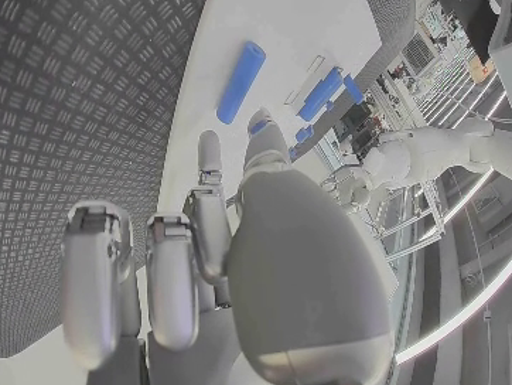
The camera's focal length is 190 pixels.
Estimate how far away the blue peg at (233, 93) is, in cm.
11.1
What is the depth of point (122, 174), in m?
0.128
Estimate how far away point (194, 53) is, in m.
0.089
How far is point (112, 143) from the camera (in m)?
0.101
